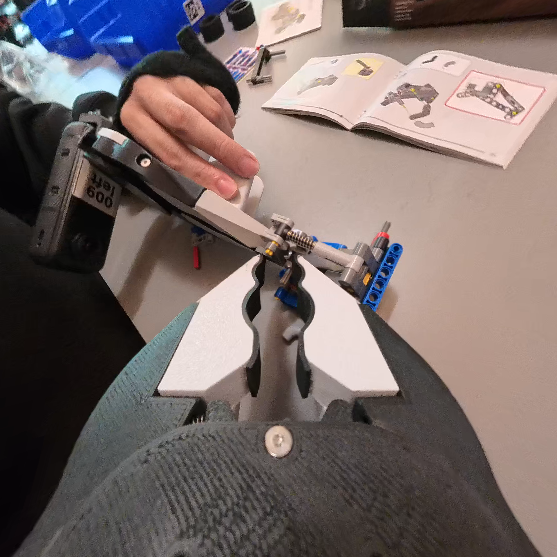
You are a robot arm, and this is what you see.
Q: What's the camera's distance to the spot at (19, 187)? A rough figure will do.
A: 0.28 metres
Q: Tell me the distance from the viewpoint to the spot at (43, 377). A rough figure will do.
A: 0.17 metres
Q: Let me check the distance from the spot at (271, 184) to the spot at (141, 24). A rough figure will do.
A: 0.44 metres
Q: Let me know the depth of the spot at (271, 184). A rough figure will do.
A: 0.24 metres
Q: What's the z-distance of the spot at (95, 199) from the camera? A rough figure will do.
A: 0.19 metres
